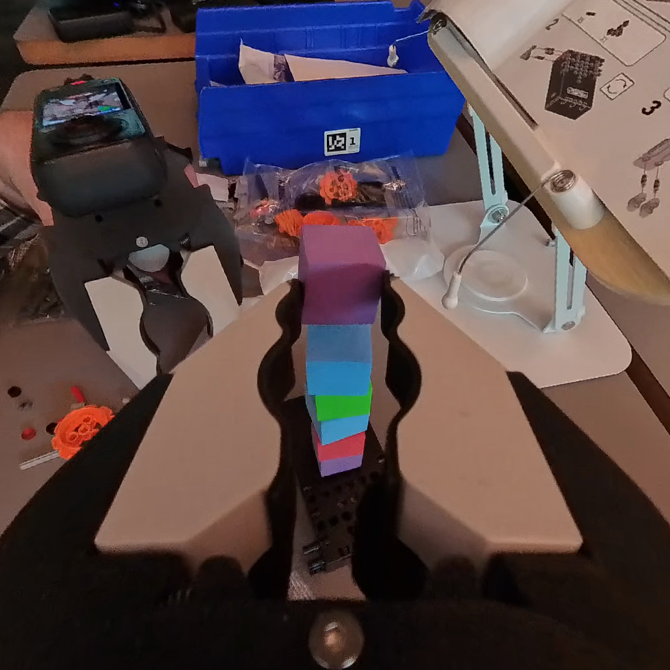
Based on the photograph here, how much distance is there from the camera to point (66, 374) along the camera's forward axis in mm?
348

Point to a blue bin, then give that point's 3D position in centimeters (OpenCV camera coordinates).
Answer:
(328, 101), at (-0.7, -23.6, 45.2)

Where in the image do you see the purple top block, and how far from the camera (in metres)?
(339, 282), 0.140 metres

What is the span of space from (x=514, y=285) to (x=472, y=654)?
0.381m

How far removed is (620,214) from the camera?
0.197 metres

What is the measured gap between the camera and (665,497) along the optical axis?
296mm

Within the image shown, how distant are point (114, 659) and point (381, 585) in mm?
244

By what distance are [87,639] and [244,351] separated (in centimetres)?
5.6

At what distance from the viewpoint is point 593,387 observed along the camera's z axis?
346mm

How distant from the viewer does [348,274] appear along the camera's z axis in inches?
5.45

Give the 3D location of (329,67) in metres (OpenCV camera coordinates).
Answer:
(-0.006, -0.343, 0.572)

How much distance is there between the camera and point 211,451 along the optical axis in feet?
0.252

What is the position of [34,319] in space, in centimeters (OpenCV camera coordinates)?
(-24.8, -1.3, 37.7)

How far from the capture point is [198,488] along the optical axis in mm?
70

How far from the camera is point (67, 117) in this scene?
170 mm

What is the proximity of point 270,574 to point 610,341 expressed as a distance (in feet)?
1.027
